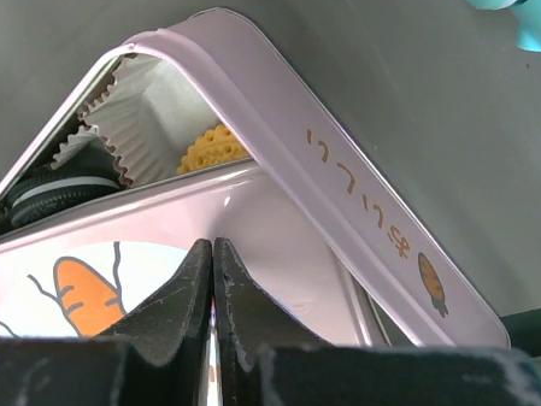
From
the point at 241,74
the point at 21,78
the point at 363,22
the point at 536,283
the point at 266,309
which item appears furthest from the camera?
the point at 21,78

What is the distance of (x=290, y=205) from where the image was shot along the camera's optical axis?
0.14 metres

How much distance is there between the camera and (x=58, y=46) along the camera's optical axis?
0.614 feet

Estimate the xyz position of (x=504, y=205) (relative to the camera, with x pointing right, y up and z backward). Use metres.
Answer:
(0.079, -0.001, -0.168)

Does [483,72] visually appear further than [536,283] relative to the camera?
No

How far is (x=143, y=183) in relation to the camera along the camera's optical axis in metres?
0.17

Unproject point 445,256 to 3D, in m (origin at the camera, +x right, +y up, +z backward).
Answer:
(0.064, -0.019, -0.181)

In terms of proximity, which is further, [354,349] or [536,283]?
[536,283]

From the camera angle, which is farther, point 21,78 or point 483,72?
point 21,78

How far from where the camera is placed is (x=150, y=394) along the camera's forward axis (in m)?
0.04

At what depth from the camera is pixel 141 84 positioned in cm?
17.1

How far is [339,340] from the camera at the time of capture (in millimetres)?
151

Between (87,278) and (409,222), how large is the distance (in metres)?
0.12

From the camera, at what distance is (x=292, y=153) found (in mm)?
131

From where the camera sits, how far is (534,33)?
0.337ft

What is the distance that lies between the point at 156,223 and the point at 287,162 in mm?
53

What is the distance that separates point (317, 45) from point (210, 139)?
4.9cm

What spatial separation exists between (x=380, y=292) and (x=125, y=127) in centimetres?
10.4

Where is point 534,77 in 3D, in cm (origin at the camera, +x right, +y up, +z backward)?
(7.9, 3.8, -14.7)

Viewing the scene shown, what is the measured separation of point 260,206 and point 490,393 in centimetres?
11.3

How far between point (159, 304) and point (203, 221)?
0.200ft

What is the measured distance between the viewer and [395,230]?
159 millimetres

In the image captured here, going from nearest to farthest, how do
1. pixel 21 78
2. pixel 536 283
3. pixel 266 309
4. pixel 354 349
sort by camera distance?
pixel 354 349, pixel 266 309, pixel 536 283, pixel 21 78
